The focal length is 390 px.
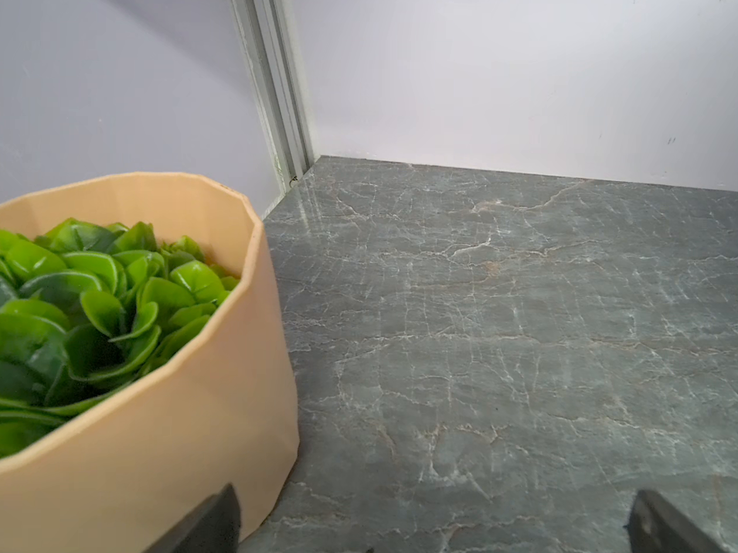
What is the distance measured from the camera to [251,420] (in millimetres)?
150

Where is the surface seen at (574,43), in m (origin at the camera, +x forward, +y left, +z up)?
(0.338, -0.184, 0.195)

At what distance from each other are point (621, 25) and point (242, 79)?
13.92 inches

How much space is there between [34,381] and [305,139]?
0.406m

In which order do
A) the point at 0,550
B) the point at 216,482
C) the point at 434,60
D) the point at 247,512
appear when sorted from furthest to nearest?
the point at 434,60 > the point at 247,512 > the point at 216,482 > the point at 0,550

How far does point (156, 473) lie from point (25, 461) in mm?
33

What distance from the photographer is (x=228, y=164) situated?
41.7 cm

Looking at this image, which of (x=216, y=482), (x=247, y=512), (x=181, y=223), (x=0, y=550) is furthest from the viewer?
(x=181, y=223)

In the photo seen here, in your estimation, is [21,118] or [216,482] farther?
[21,118]

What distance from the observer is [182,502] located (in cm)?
13.7

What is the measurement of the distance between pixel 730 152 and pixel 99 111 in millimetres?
522

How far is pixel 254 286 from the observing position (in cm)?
13.7

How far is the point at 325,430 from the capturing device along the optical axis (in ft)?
0.740

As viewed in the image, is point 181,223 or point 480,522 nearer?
point 480,522

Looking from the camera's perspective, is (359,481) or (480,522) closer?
(480,522)

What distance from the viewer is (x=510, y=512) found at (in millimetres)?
179

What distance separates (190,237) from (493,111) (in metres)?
0.318

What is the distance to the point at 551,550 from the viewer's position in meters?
0.164

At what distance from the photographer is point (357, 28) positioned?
15.81 inches

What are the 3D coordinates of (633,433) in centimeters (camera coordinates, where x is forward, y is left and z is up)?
(19.5, -14.4, -8.0)

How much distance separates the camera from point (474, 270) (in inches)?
12.09

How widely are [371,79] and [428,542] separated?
39.4 centimetres

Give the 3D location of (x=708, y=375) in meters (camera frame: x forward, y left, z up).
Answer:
(0.211, -0.206, -0.056)
